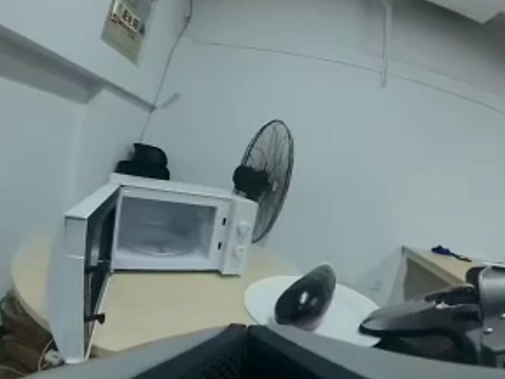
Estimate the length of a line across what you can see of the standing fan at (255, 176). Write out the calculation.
Actual size ≈ 36.8 cm
Opposite edges: (236, 168), (287, 190)
Apparent size = √((287 - 236)² + (190 - 168)²) = 56 px
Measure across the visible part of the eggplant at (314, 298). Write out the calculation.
Actual size ≈ 4.2 cm
Opposite edges: (287, 289), (329, 303)
Apparent size = √((329 - 287)² + (303 - 289)²) = 44 px
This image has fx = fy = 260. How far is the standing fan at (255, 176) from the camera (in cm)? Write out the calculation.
Distance from the camera = focal length × actual size / apparent size = 260 × 36.8 / 56 = 170.9 cm
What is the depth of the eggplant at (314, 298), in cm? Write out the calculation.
Distance from the camera = focal length × actual size / apparent size = 260 × 4.2 / 44 = 24.8 cm
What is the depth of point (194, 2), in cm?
203.0
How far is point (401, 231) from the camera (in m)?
2.043
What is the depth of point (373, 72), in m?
1.957
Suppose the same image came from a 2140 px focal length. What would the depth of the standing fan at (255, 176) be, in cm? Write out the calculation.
Distance from the camera = focal length × actual size / apparent size = 2140 × 36.8 / 56 = 1406.3 cm
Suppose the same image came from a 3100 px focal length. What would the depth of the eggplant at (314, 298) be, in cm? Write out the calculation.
Distance from the camera = focal length × actual size / apparent size = 3100 × 4.2 / 44 = 295.9 cm
